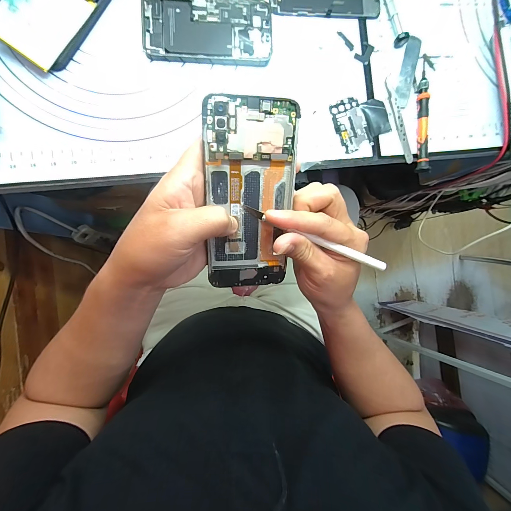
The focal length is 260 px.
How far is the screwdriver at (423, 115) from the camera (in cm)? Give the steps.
Edges: (423, 59), (423, 171)
Actual span parallel to the image plane ~ 14.2 cm
Span in the image = 171 - 59 = 112 px
Depth = focal length * actual span / span in the image = 260 * 14.2 / 112 = 33.0 cm
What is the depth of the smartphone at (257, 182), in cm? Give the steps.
Edges: (251, 95), (251, 285)
Actual span parallel to the image plane ~ 15.8 cm
Span in the image = 285 - 95 = 190 px
Depth = focal length * actual span / span in the image = 260 * 15.8 / 190 = 21.6 cm
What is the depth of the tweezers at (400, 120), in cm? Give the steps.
Edges: (387, 78), (410, 163)
Actual span parallel to the image plane ~ 11.4 cm
Span in the image = sqrt((410 - 387)**2 + (163 - 78)**2) = 88 px
Depth = focal length * actual span / span in the image = 260 * 11.4 / 88 = 33.7 cm
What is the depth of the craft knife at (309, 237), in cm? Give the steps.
Edges: (243, 208), (386, 268)
Actual span parallel to the image plane ~ 13.1 cm
Span in the image = sqrt((386 - 243)**2 + (268 - 208)**2) = 155 px
Depth = focal length * actual span / span in the image = 260 * 13.1 / 155 = 22.0 cm
